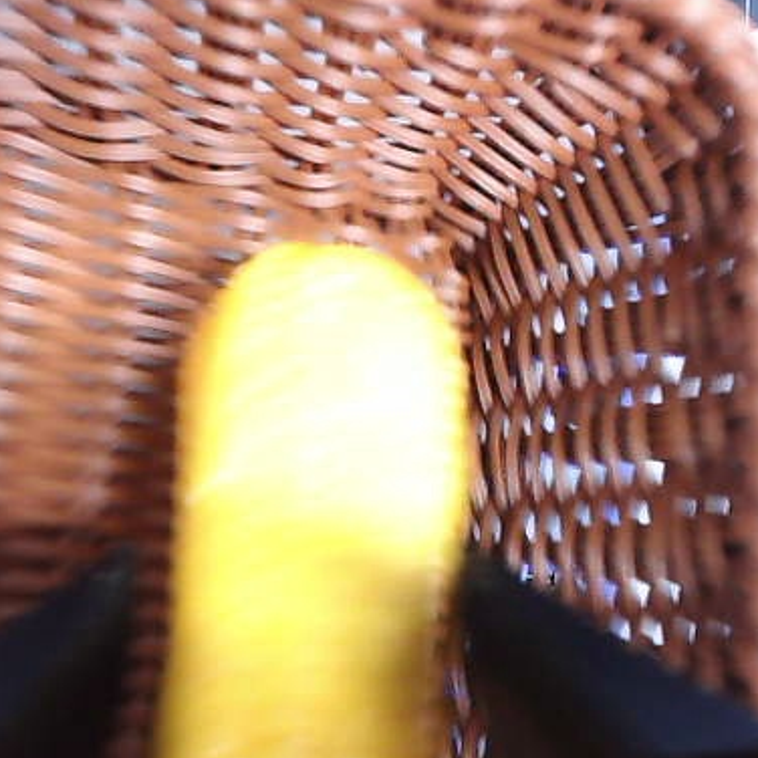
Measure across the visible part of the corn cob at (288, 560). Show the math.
Physical size ≈ 3.7 cm
Endpoints: (175, 552), (456, 573)
Size in the image = √((456 − 175)² + (573 − 552)²) = 282 px
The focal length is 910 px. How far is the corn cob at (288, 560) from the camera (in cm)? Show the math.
Distance from the camera = focal length × physical size ÷ size in the image = 910 × 3.7 ÷ 282 = 11.9 cm
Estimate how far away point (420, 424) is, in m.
0.12
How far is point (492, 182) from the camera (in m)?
0.18
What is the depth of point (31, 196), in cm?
16.7
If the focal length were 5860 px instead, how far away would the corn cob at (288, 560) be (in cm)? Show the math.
Distance from the camera = focal length × physical size ÷ size in the image = 5860 × 3.7 ÷ 282 = 76.9 cm
